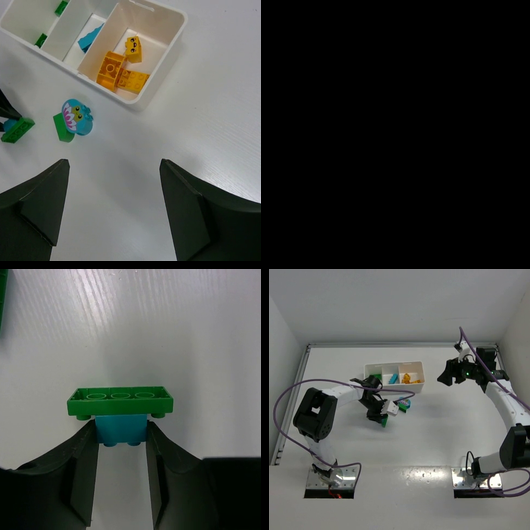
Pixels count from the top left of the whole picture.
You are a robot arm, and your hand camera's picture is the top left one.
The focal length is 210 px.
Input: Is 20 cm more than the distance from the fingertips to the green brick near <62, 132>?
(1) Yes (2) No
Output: 2
